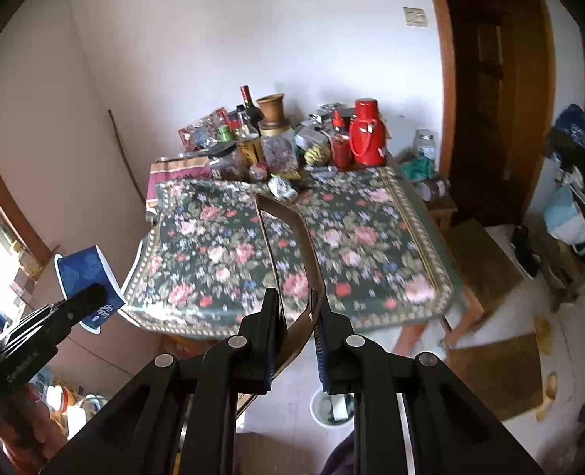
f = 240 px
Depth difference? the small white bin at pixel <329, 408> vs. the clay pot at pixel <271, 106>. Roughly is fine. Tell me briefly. About 0.17 meters further away.
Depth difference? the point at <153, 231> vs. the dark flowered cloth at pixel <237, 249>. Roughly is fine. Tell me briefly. About 0.10 meters further away.
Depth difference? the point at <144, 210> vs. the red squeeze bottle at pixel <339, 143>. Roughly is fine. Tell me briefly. About 0.47 meters further away.
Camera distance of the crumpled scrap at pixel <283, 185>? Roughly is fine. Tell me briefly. About 0.60 meters from the camera.
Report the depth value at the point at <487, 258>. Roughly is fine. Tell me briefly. Roughly 0.62 meters from the viewpoint.
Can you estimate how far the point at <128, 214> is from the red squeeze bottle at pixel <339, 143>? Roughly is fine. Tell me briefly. Around 1.04 meters, point to point.
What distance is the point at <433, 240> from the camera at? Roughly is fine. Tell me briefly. I'd estimate 0.41 meters.
